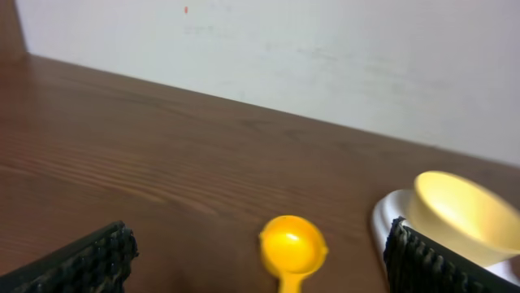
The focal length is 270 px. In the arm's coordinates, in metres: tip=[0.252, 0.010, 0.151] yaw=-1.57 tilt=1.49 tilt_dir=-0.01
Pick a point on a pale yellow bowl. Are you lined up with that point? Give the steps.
Pale yellow bowl: pixel (459, 214)
Where the gripper would land if lowered vertically: below the picture
Error right in the picture ≈ 0.280 m
Error up in the picture ≈ 0.182 m
Picture right, in the arm's axes = (cos(yaw), sin(yaw)) = (cos(-1.57), sin(-1.57)) = (0.001, -1.000)
Picture up, in the arm's axes = (-sin(yaw), cos(yaw)) = (1.000, 0.001)
Move = error right * picture right + error up * picture up = 0.280 * (0.001, -1.000) + 0.182 * (1.000, 0.001) = (0.182, -0.280) m
Target = tip + move = (0.252, 0.010) + (0.182, -0.280) = (0.434, -0.270) m
Distance to move = sqrt(0.182^2 + (-0.280)^2) = 0.334 m
Lined up (within 0.02 m)? 0.334 >= 0.02, so no
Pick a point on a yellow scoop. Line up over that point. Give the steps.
Yellow scoop: pixel (293, 248)
Where the gripper would land if lowered vertically: below the picture
Error right in the picture ≈ 0.064 m
Error up in the picture ≈ 0.129 m
Picture right, in the arm's axes = (cos(yaw), sin(yaw)) = (cos(-1.57), sin(-1.57)) = (0.001, -1.000)
Picture up, in the arm's axes = (-sin(yaw), cos(yaw)) = (1.000, 0.001)
Move = error right * picture right + error up * picture up = 0.064 * (0.001, -1.000) + 0.129 * (1.000, 0.001) = (0.129, -0.064) m
Target = tip + move = (0.252, 0.010) + (0.129, -0.064) = (0.381, -0.054) m
Distance to move = sqrt(0.129^2 + (-0.064)^2) = 0.144 m
Lined up to begin with (within 0.02 m)? 0.144 >= 0.02, so no
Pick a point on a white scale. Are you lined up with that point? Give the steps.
White scale: pixel (391, 207)
Where the gripper would land if lowered vertically: below the picture
Error right in the picture ≈ 0.186 m
Error up in the picture ≈ 0.180 m
Picture right, in the arm's axes = (cos(yaw), sin(yaw)) = (cos(-1.57), sin(-1.57)) = (0.001, -1.000)
Picture up, in the arm's axes = (-sin(yaw), cos(yaw)) = (1.000, 0.001)
Move = error right * picture right + error up * picture up = 0.186 * (0.001, -1.000) + 0.180 * (1.000, 0.001) = (0.180, -0.186) m
Target = tip + move = (0.252, 0.010) + (0.180, -0.186) = (0.432, -0.176) m
Distance to move = sqrt(0.180^2 + (-0.186)^2) = 0.259 m
Lined up (within 0.02 m)? 0.259 >= 0.02, so no
